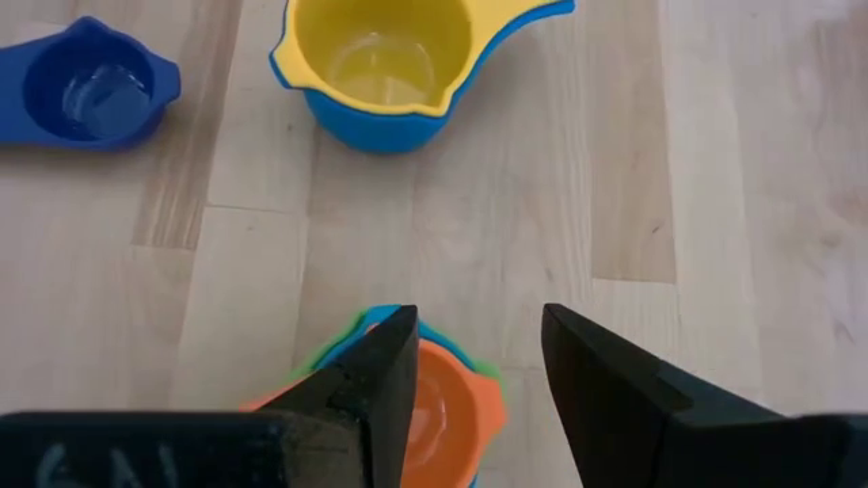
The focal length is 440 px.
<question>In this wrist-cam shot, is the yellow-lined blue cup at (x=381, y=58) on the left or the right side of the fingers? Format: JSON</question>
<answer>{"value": "left"}</answer>
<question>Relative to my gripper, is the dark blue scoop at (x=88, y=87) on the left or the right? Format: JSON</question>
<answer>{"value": "left"}</answer>
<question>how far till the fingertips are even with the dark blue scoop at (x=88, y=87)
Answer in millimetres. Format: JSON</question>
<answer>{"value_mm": 105}</answer>
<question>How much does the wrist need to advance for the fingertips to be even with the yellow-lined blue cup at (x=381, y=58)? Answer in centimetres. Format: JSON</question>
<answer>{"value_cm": 14.1}</answer>
